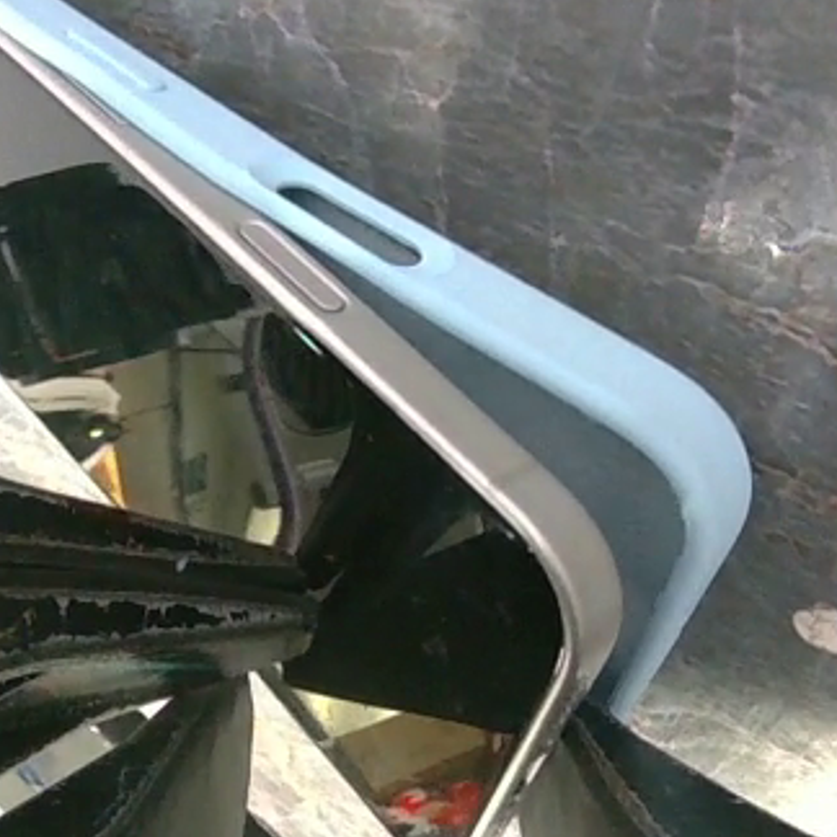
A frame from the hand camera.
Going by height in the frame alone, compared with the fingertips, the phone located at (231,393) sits higher.
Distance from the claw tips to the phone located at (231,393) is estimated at 4.7 centimeters.
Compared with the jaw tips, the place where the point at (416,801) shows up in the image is lower.
